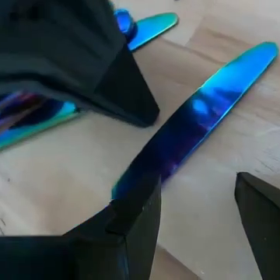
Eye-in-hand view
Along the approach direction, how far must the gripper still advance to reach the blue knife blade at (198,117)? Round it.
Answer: Approximately 0.02 m.
